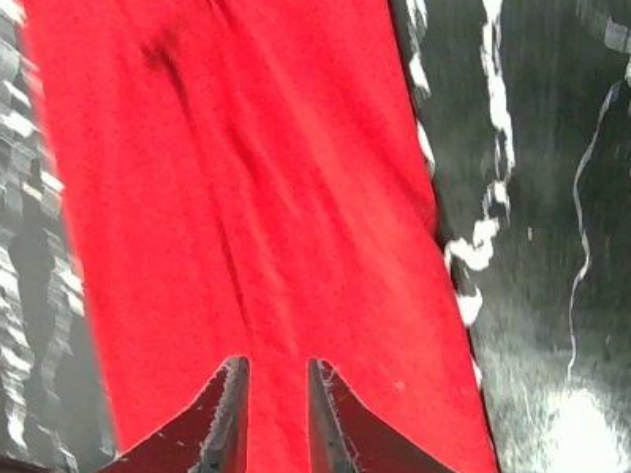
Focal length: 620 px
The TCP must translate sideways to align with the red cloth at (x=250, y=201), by 0.6in left.
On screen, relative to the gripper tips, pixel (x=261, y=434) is lower.
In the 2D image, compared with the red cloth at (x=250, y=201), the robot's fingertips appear lower.
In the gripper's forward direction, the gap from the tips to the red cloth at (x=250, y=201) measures 7.3in.
